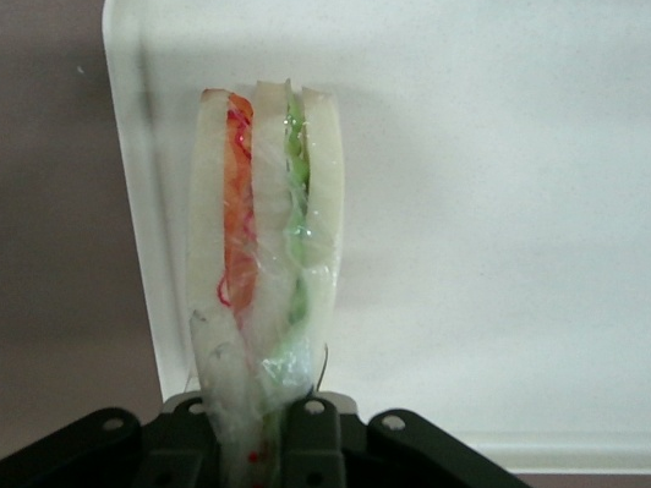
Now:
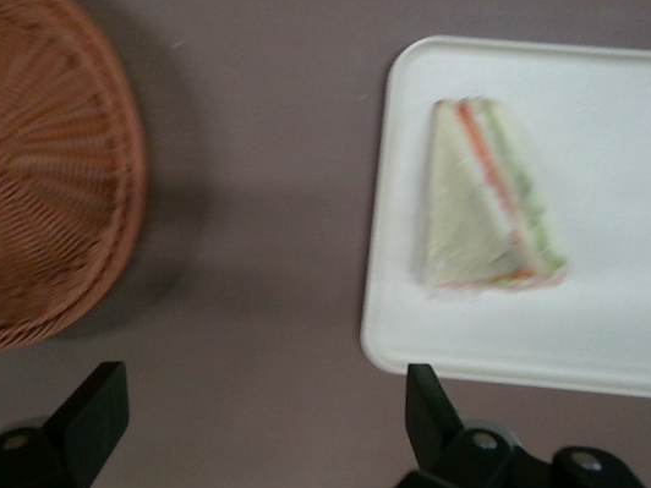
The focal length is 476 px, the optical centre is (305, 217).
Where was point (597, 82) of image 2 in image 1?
[506, 4]
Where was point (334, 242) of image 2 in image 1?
[106, 306]
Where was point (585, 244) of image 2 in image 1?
[497, 277]
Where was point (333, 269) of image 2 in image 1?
[115, 342]
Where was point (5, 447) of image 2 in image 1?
on the gripper
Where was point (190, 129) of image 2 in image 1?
out of view
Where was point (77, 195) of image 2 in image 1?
out of view
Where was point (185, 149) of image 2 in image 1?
out of view
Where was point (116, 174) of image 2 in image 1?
out of view
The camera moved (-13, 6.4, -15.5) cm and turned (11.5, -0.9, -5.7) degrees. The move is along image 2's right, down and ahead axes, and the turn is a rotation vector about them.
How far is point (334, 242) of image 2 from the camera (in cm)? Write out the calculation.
Same point in image 1: (106, 306)
Lens distortion: small
Corrected for the turn = (106, 306) rotated by (-11.5, 0.9, 5.7) degrees = (91, 388)
Shift in x = 91 - 334 = -243 px
Pixels from centre = 91 - 305 = -214 px
Depth = (focal length * move right - pixels from centre * move ahead) / shift = (476 * (-13) - (-214) * (-15.5)) / (-243) = (-6188 - 3317) / (-243) = -9505 / (-243) = 39.1 cm
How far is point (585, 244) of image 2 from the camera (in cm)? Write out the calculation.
Same point in image 1: (497, 277)
Lens distortion: small
Corrected for the turn = (497, 277) rotated by (-11.5, 0.9, 5.7) degrees = (504, 399)
Shift in y = 399 - 244 = 155 px
Pixels from centre = 399 - 217 = 182 px
Depth = (focal length * move down - pixels from centre * move ahead) / shift = (476 * 6.4 - 182 * (-15.5)) / 155 = (3046.4 - (-2821)) / 155 = 5867.4 / 155 = 37.9 cm
